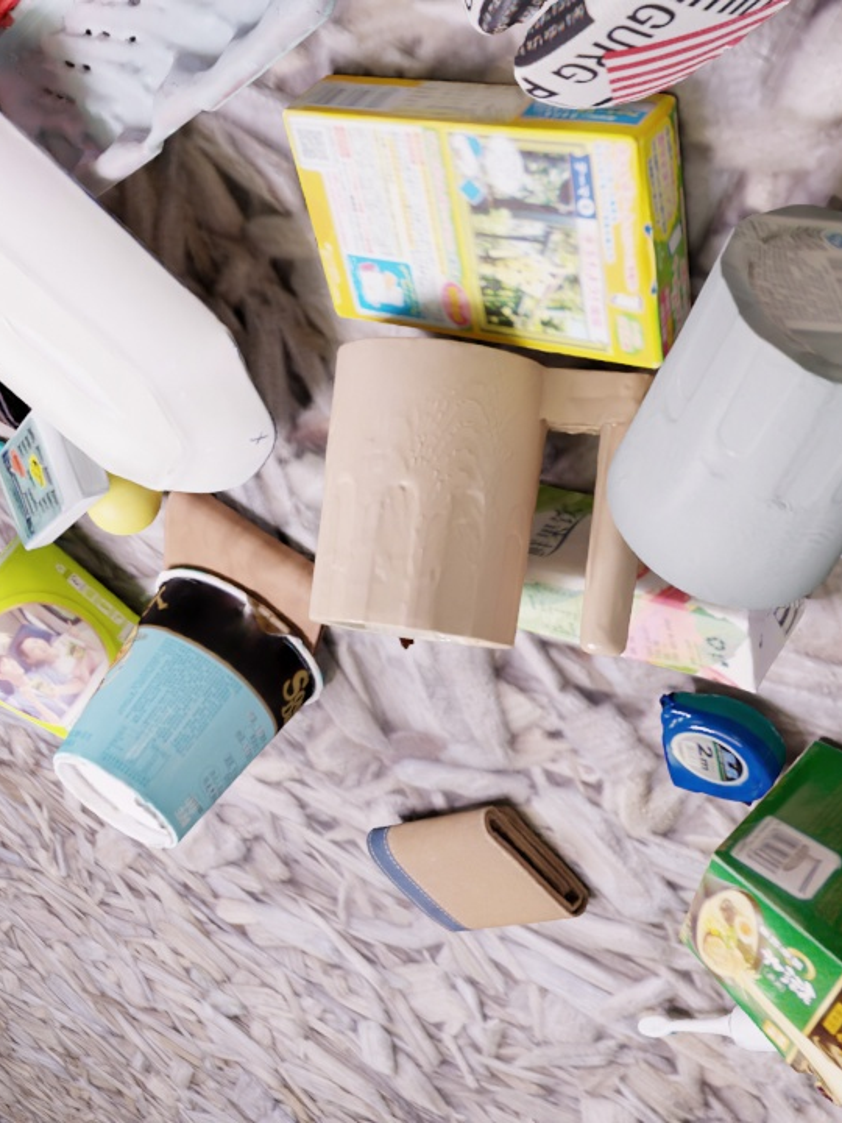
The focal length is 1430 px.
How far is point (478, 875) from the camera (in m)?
0.811
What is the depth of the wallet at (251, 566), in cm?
77.4
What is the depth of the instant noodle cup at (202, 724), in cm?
76.6
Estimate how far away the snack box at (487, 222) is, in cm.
49.9
